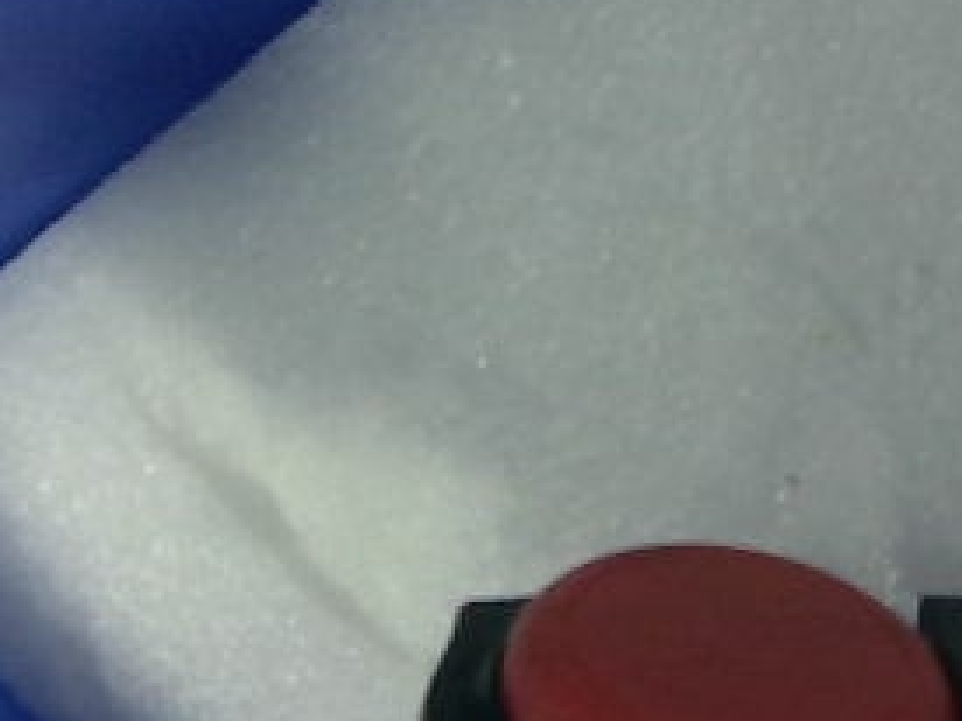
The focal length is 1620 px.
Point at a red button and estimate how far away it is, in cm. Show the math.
Location: (722, 701)
Endpoints: (512, 715), (956, 715)
Span in pixels = 956 - 512 = 444 px
True span ≈ 3.6 cm
Depth = focal length · true span / span in pixels = 1620 · 3.6 / 444 = 13.1 cm
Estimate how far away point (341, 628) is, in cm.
18.6
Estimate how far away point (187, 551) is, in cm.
18.6
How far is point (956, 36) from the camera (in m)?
0.17
